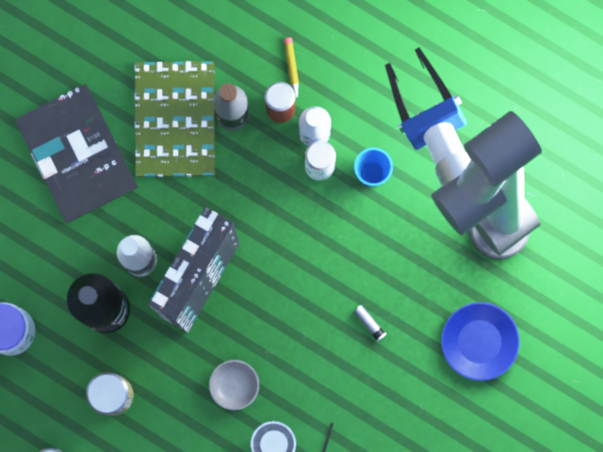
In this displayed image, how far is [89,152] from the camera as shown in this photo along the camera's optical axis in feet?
11.810

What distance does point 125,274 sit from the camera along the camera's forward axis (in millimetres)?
3585

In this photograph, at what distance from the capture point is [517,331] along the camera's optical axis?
3550mm

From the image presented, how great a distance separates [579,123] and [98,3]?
917 millimetres

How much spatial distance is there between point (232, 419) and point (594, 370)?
0.663 meters

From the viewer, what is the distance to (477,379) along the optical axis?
11.616 feet

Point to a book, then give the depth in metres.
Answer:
(174, 119), 3.604 metres

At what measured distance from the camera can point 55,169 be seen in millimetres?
3596

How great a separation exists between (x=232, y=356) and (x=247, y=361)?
0.094 feet

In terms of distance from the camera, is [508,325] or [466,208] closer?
[466,208]

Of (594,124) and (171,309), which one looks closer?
(171,309)

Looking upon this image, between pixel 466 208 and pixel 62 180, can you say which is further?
pixel 62 180

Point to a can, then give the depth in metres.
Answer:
[319, 160], 3.474 metres

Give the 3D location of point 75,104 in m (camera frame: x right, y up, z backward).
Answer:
(-0.414, 0.224, -3.610)

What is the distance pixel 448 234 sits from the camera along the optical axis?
3.593 m

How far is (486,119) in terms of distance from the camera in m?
3.618

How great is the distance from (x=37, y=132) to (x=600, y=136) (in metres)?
1.034

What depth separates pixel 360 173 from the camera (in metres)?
3.596

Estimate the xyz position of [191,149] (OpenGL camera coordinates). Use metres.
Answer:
(-0.201, 0.140, -3.597)
